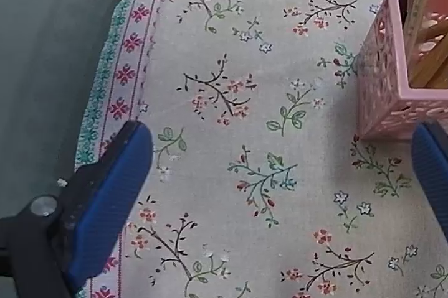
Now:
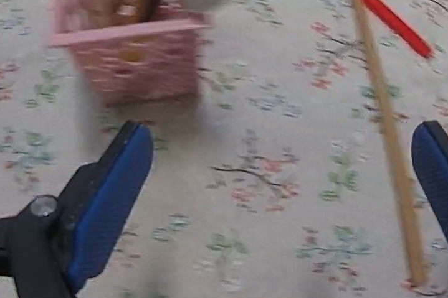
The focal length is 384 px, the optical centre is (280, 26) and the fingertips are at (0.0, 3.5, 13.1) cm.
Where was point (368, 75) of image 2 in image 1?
out of view
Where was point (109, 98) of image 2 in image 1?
[369, 135]
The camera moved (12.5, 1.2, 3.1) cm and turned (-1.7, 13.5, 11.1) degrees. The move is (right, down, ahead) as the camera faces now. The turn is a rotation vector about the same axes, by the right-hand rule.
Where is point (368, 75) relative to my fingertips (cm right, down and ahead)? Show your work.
In image 1: out of view, so can't triangulate
Estimated depth: about 27.6 cm
Right of the camera: about 6.5 cm
Down from the camera: about 3.7 cm
From the fingertips = (right, down, depth) - fingertips = (6.5, 3.7, 27.6) - (0.0, 3.5, 13.1) = (6.5, 0.2, 14.5) cm
Between the fingers? no
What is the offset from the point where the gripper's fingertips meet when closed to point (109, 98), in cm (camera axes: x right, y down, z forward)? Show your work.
In image 1: (369, 135)
Lens distortion: too large to triangulate
Estimated depth: about 22.9 cm
Right of the camera: about -11.0 cm
Down from the camera: about 4.7 cm
From the fingertips = (right, down, depth) - fingertips = (-11.0, 4.7, 22.9) - (0.0, 3.5, 13.1) = (-11.0, 1.2, 9.8) cm
Between the fingers? no
